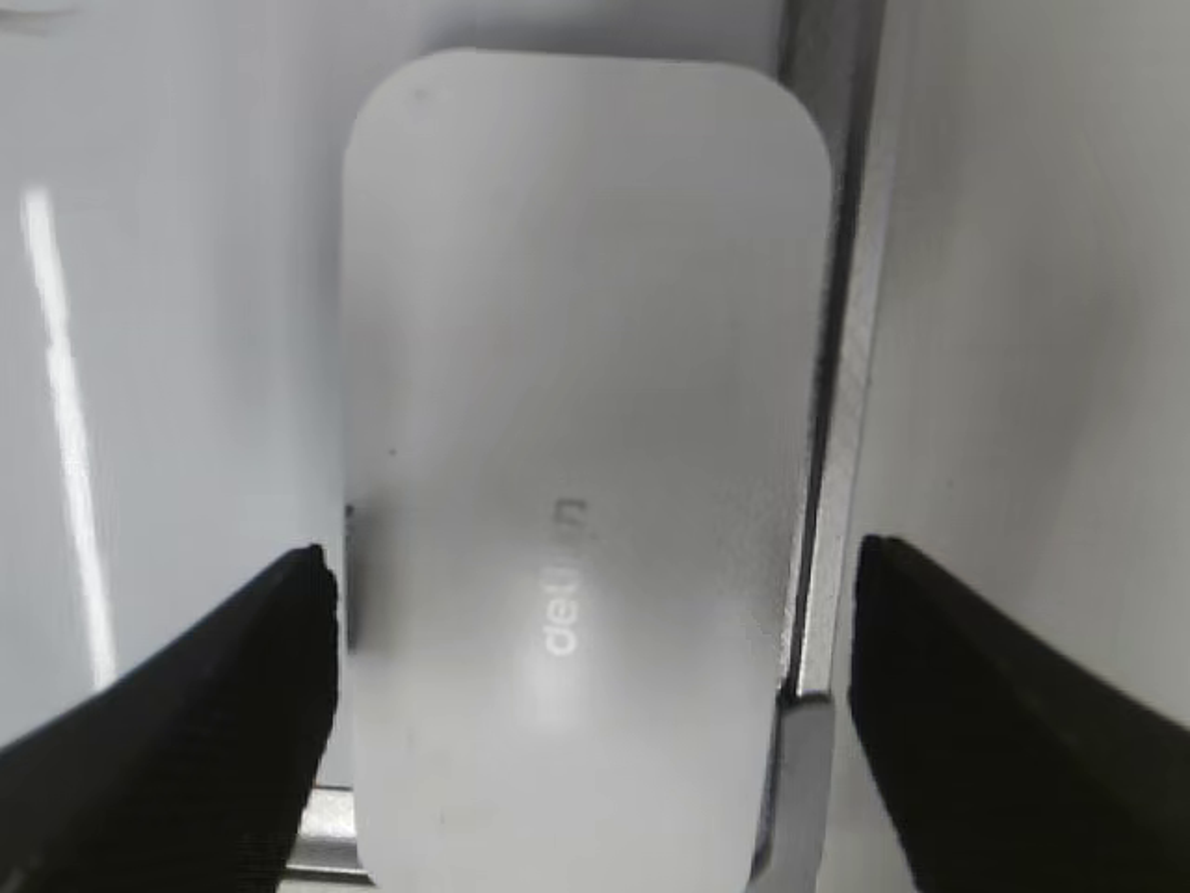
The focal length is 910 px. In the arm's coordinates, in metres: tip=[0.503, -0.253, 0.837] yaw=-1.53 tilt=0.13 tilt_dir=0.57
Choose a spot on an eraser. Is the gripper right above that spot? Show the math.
Eraser: at (581, 373)
Spot straight below the gripper: (591, 588)
Offset right in the image ~ -0.002 m
Offset up in the image ~ 0.029 m
Image right, in the arm's axes = (cos(yaw), sin(yaw)) = (cos(-1.53), sin(-1.53)) = (0.041, -0.999)
Image up, in the arm's axes = (-sin(yaw), cos(yaw)) = (0.999, 0.041)
Move = offset right * image right + offset up * image up = -0.002 * (0.041, -0.999) + 0.029 * (0.999, 0.041) = (0.029, 0.003) m
Goal = tip + move = (0.503, -0.253) + (0.029, 0.003) = (0.532, -0.250) m
Distance to move = sqrt(0.029**2 + 0.003**2) = 0.029 m
Lined up (within 0.02 m)? 0.029 >= 0.02, so no
